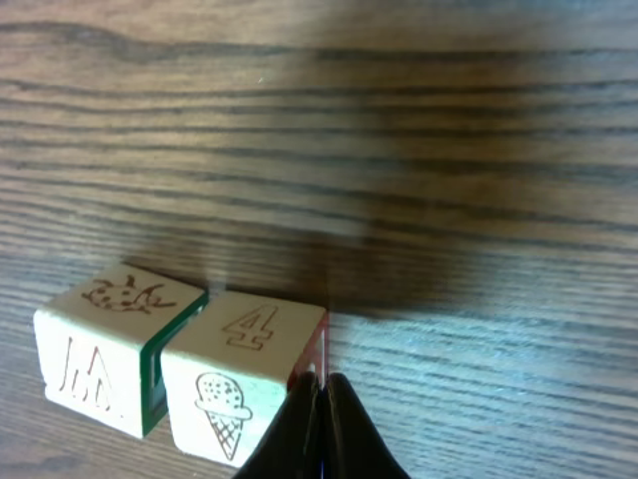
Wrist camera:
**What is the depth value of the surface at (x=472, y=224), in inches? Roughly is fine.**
Close to 4in.

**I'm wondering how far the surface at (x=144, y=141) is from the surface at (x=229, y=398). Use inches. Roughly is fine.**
Just about 3in.

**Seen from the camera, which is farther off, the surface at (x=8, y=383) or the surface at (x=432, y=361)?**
The surface at (x=8, y=383) is further.

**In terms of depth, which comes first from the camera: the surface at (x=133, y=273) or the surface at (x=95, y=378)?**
The surface at (x=95, y=378) is closer to the camera.

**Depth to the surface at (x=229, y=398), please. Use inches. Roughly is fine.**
Its depth is about 4in.

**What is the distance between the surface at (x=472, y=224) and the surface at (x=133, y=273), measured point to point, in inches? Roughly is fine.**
~4in

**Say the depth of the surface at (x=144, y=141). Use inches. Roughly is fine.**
About 4in.

